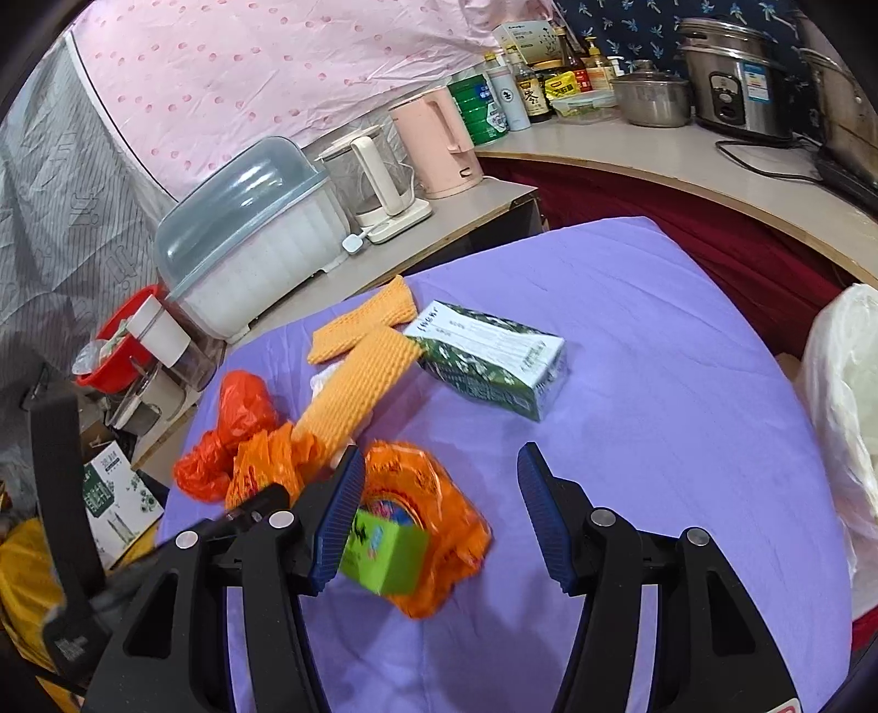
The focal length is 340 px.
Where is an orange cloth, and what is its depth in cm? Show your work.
Location: (391, 307)
Edges: (308, 362), (410, 294)
Span in the image = sqrt((410 - 308)^2 + (362 - 294)^2) = 123 px
Physical span ≈ 13.3 cm
Depth = focal length * physical span / span in the image = 340 * 13.3 / 123 = 36.8 cm
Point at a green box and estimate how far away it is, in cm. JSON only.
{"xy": [382, 558], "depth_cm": 14.6}
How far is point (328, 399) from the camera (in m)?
0.25
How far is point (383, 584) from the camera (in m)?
0.14
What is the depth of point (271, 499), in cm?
15.3
